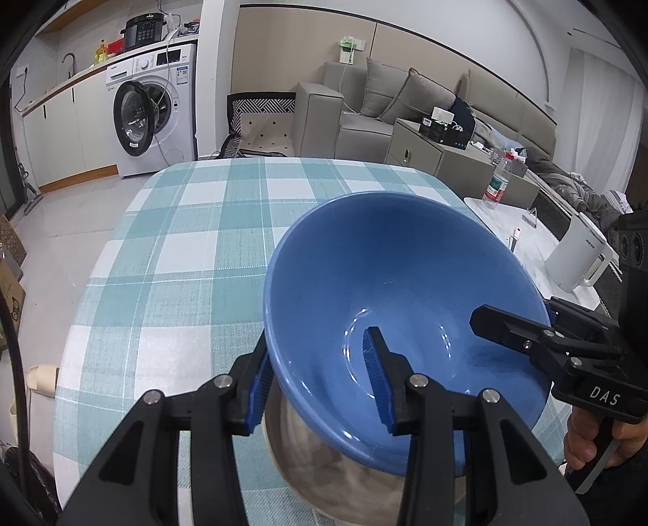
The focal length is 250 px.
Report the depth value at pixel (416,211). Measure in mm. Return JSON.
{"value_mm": 171}
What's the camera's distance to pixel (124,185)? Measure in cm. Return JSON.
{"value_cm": 116.8}
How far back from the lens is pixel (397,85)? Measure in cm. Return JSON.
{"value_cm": 132.0}
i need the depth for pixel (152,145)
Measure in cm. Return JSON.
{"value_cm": 112.7}
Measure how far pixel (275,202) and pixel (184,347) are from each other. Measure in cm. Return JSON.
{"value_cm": 25.5}
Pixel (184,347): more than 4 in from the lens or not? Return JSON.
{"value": true}
